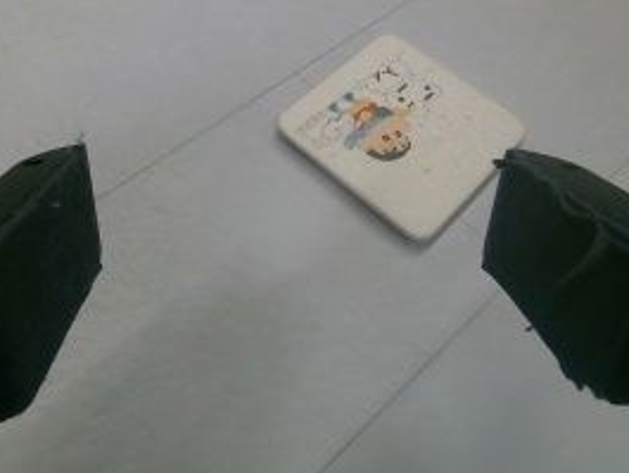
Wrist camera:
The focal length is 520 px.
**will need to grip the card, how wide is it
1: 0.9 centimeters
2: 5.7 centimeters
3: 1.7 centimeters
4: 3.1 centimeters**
2

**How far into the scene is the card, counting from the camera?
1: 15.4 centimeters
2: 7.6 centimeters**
1

